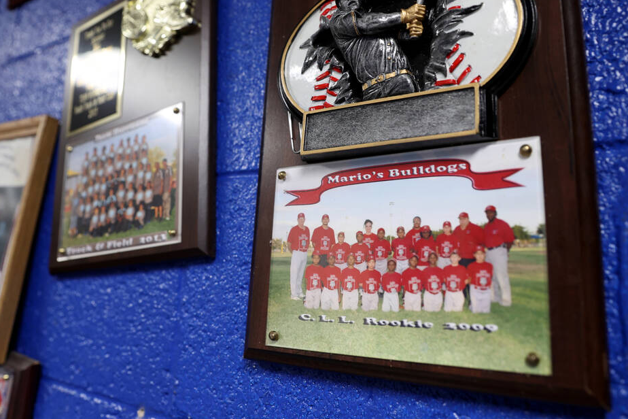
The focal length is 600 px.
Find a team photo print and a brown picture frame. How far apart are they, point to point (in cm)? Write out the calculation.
Team photo print: at (416, 258), depth ≈ 42.1 cm
Brown picture frame: at (150, 103), depth ≈ 63.2 cm
Difference across the image ≈ 26.1 cm
Depth difference = 63.2 − 42.1 = 21.1 cm
Total distance = √(difference across the image² + depth difference²) = √(26.1² + 21.1²) = 33.6 cm
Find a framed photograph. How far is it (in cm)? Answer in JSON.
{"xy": [140, 126], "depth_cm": 63.0}
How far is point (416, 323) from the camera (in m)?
0.409
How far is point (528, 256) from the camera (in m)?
0.381
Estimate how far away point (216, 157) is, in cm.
57.6
